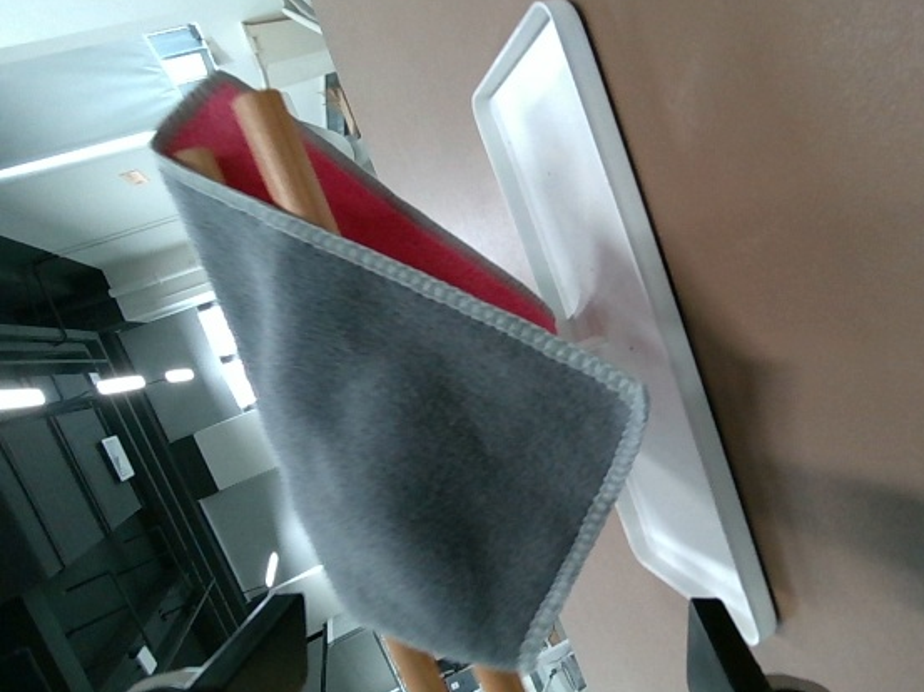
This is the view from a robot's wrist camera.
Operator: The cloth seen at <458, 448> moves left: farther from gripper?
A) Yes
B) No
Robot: A)
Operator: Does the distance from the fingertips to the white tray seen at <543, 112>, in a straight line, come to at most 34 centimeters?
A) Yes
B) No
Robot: A)
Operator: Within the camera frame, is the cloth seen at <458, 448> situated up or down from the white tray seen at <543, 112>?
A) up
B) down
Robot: B)
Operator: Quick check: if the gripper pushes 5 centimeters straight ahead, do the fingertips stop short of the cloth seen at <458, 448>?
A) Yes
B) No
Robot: B)
